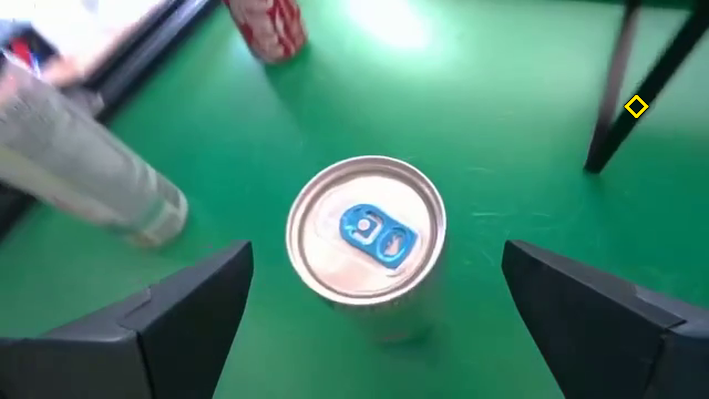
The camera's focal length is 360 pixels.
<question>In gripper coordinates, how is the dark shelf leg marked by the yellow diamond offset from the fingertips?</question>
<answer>Right: 141 mm; up: 35 mm; forward: 100 mm</answer>
